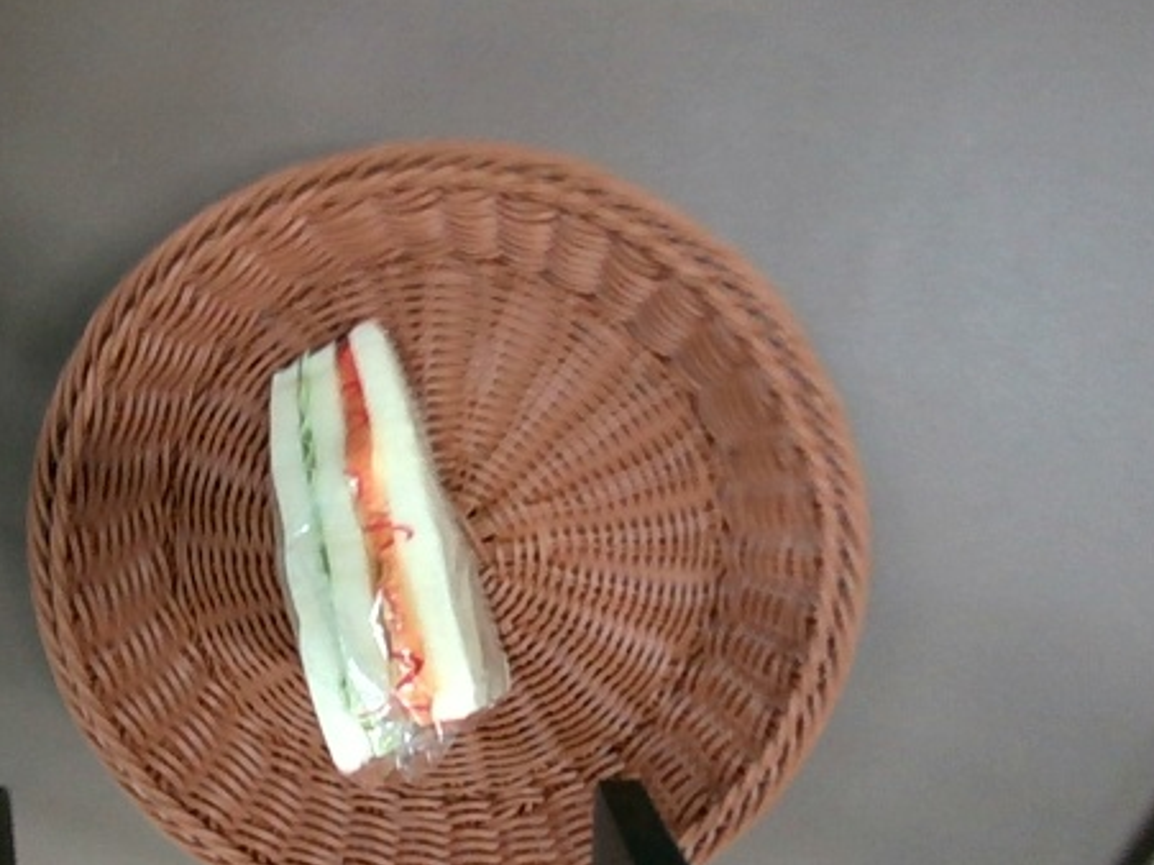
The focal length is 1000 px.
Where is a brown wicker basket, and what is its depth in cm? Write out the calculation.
Pixel: (633, 408)
Edges: (79, 725), (811, 352)
Size in the image = sqrt((811 - 79)**2 + (725 - 352)**2) = 822 px
Actual size ~ 29.6 cm
Distance from the camera = focal length * actual size / size in the image = 1000 * 29.6 / 822 = 36.0 cm
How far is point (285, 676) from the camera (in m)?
0.412
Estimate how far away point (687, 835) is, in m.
0.358
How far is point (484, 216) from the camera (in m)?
0.338
